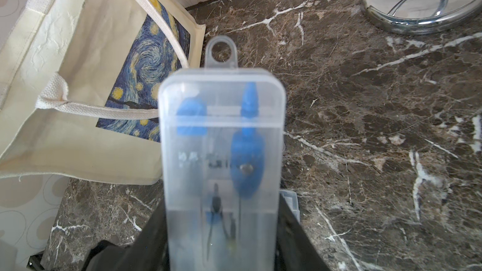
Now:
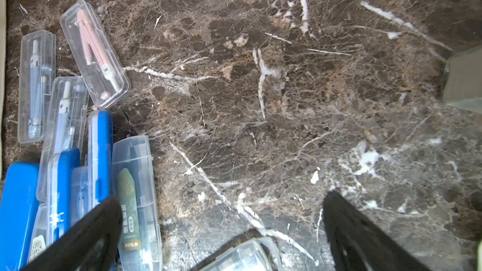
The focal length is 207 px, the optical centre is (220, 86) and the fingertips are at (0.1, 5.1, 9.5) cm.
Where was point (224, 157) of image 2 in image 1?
[370, 239]
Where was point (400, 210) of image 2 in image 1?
out of view
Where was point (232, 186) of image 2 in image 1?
[376, 270]
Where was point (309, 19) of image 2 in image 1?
out of view
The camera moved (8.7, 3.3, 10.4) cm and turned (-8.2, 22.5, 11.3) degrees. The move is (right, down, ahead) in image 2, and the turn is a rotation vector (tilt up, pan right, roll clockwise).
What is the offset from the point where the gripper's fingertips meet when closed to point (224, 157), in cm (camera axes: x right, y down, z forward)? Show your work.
Match in image 1: (370, 239)
Lens distortion: small
Corrected for the turn = (370, 239) rotated by (8.2, -22.5, -11.3) degrees = (281, 159)
Disparity in x = 281 - 224 = 57 px
Pixels from centre = 281 - 220 = 61 px
Depth = (focal length * move right - pixels from centre * move ahead) / disparity = (207 * 8.7 - 61 * 10.4) / 57 = (1800.9 - 634.4) / 57 = 1166.5 / 57 = 20.5 cm
Right of the camera ≈ 0.4 cm
Down from the camera ≈ 6.5 cm
From the fingertips = (right, down, depth) - fingertips = (0.4, 6.5, 20.5) - (0.1, 5.1, 9.5) = (0.3, 1.4, 11.0) cm
Is that point where the fingertips would close? no
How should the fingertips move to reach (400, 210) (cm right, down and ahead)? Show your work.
Match in image 1: out of view, so can't triangulate
Depth ≈ 17.4 cm
Right of the camera ≈ 15.1 cm
Down from the camera ≈ 9.7 cm
From the fingertips = (right, down, depth) - fingertips = (15.1, 9.7, 17.4) - (0.1, 5.1, 9.5) = (15.0, 4.6, 7.9) cm
Is that point where the fingertips would close? no
